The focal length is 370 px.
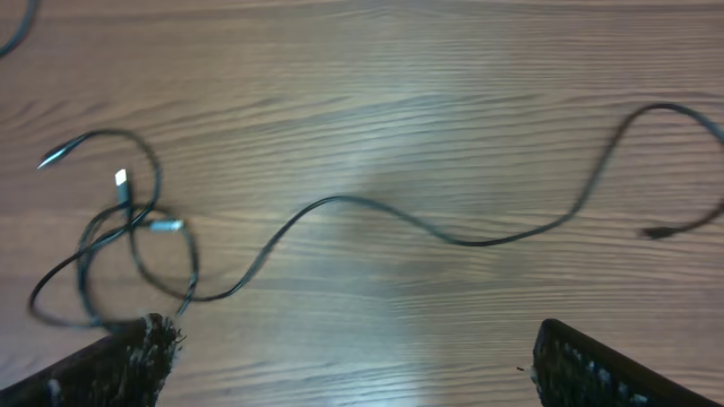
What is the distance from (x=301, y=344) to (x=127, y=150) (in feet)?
0.919

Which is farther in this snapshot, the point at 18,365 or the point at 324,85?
the point at 18,365

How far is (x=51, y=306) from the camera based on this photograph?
40.6 cm

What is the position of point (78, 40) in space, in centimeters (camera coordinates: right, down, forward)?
(-29.9, -17.3, 38.7)

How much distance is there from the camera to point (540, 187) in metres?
0.372

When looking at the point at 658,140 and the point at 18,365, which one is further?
the point at 18,365

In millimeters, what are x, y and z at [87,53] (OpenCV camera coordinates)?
(-289, -158, 387)

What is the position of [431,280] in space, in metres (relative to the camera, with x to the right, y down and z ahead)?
(0.076, 0.083, 0.384)

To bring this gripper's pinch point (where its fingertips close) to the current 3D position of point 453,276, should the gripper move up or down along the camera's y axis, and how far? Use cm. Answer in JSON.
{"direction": "down", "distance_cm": 4.3}

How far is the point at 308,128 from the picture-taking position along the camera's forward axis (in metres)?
0.380

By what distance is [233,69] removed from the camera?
381 millimetres

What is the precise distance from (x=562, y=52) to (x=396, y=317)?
318mm

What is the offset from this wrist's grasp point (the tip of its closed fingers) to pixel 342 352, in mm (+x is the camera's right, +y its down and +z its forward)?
(-18, 127, 299)

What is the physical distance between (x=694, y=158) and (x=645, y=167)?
0.155 ft

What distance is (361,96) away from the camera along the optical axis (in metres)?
0.376

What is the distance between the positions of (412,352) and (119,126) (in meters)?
0.396

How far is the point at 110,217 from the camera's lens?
0.396 meters

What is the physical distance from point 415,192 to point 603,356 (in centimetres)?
31.0

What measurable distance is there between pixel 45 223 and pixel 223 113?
0.235m

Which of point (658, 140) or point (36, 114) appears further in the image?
point (36, 114)

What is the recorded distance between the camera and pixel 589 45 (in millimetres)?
362

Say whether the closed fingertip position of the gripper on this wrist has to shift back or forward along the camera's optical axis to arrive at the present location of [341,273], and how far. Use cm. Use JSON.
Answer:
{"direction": "forward", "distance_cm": 29.3}

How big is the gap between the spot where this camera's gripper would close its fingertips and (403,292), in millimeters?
301

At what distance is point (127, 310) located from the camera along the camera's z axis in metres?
0.402

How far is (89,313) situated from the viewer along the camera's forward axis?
0.402 meters
